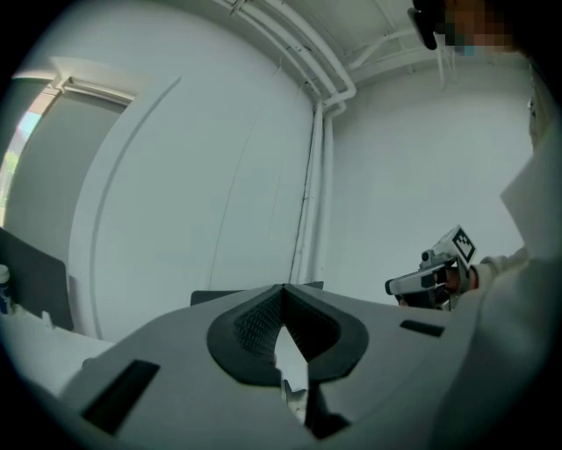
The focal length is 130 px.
The z-distance from the camera to the spot at pixel (223, 185) is 56.5 cm.
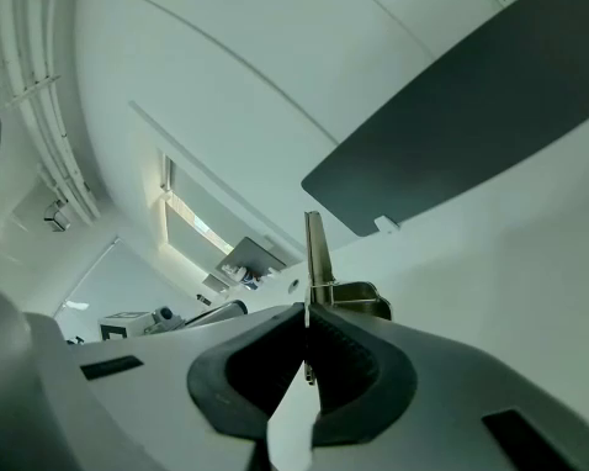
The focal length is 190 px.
The z-distance from the camera to the spot at pixel (351, 175) is 35.2 cm.
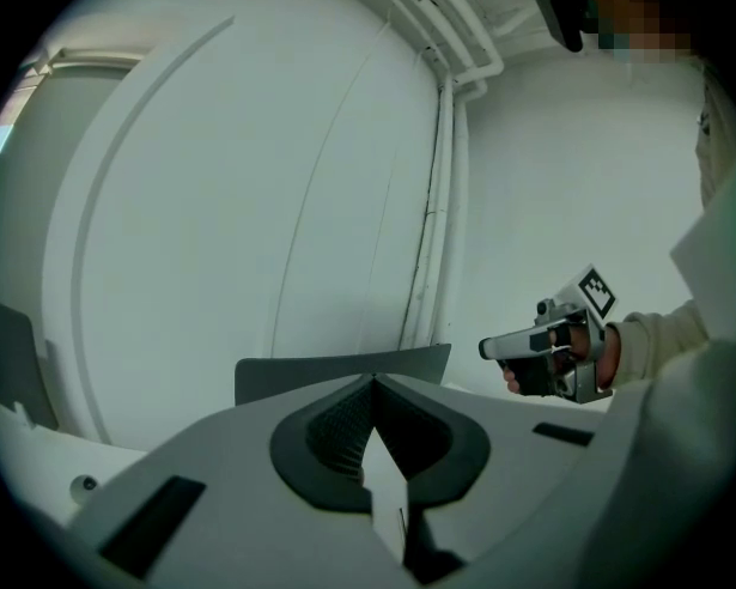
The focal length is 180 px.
The z-distance from the camera to the spot at pixel (499, 297) is 82.1 cm.
